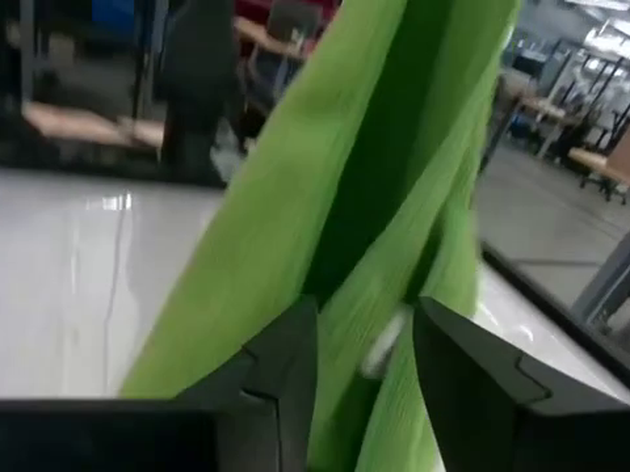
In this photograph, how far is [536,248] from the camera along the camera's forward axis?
2.856 meters

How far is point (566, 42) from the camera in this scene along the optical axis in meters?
4.080

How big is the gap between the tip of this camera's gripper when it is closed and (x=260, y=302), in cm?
2.8

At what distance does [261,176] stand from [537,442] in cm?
8.9

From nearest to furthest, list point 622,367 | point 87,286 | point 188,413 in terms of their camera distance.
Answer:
1. point 188,413
2. point 87,286
3. point 622,367

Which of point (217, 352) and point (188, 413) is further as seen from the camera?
point (217, 352)

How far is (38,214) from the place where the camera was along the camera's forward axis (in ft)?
1.139

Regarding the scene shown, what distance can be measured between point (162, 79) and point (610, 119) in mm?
4626

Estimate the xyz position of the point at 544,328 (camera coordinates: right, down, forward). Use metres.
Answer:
(0.244, 0.099, 0.444)

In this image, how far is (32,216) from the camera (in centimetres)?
34.2

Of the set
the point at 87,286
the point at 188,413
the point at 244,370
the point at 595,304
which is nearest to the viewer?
the point at 188,413

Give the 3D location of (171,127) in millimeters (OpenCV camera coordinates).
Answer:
(-150, -113, 447)

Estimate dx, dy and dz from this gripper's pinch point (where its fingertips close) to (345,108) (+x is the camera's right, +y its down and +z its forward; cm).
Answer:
(-0.5, -5.2, 0.2)

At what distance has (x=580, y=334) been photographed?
43.9 centimetres

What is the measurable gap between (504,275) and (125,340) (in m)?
0.424

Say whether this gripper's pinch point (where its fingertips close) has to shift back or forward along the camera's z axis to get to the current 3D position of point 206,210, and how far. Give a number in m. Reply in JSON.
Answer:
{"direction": "forward", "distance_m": 0.326}

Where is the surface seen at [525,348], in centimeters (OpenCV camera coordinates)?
(20.3, 10.8, 40.2)

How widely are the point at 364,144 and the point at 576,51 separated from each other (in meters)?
4.959

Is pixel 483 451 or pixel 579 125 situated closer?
pixel 483 451

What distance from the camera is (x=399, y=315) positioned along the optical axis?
113 mm

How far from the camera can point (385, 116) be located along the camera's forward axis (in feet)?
0.410

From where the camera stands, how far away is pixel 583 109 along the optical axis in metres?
4.024

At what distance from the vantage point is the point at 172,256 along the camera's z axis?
14.00 inches

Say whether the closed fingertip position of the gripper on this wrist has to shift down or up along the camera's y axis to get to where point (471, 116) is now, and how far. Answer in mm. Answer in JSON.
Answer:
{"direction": "up", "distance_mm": 51}

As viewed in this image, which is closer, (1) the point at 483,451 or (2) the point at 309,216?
(1) the point at 483,451

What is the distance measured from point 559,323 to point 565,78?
4.586 meters

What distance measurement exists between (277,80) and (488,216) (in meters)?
1.789
